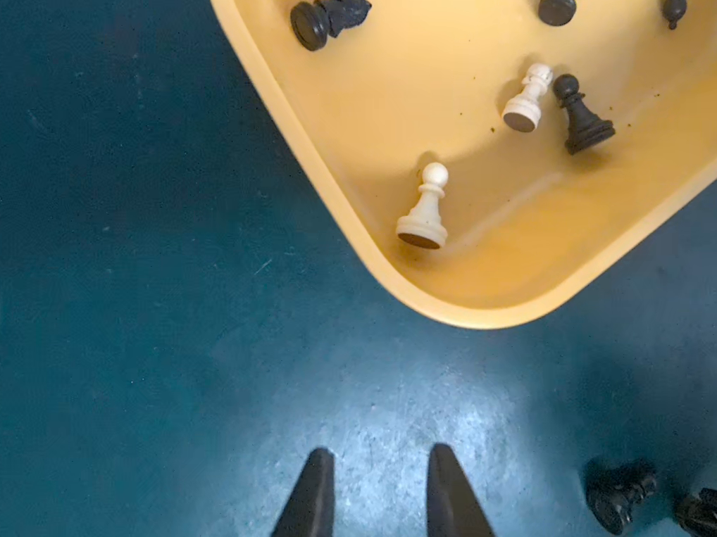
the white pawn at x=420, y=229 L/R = right
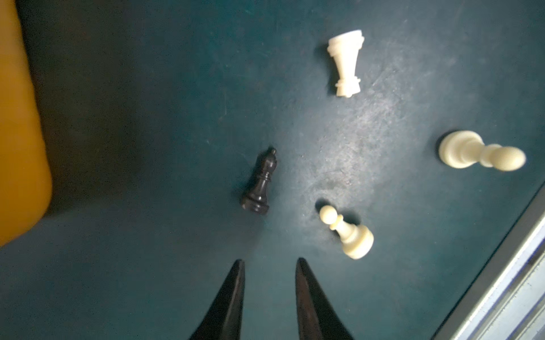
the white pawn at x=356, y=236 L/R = right
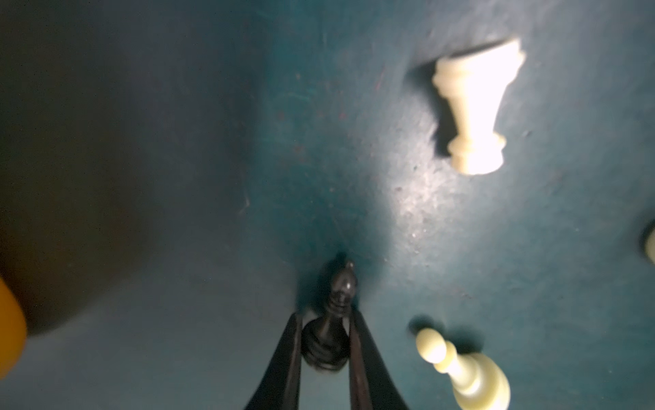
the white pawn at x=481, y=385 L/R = right
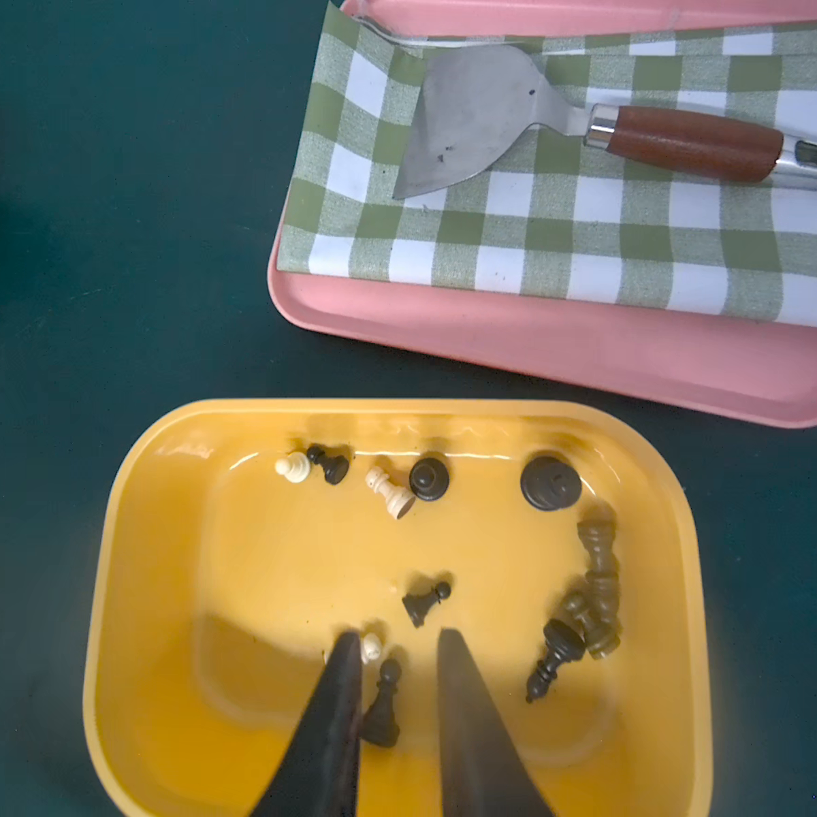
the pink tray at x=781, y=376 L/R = right
